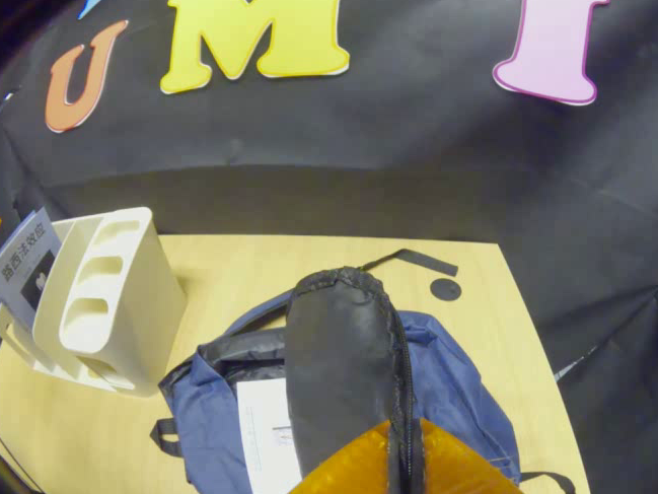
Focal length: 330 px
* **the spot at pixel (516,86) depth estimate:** 0.41 meters.
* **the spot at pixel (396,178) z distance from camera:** 0.58 meters.
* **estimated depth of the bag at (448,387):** 0.36 meters.
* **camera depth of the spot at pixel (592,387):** 0.66 meters.
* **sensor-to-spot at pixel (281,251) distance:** 0.69 meters.
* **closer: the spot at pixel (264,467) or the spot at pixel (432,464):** The spot at pixel (432,464).
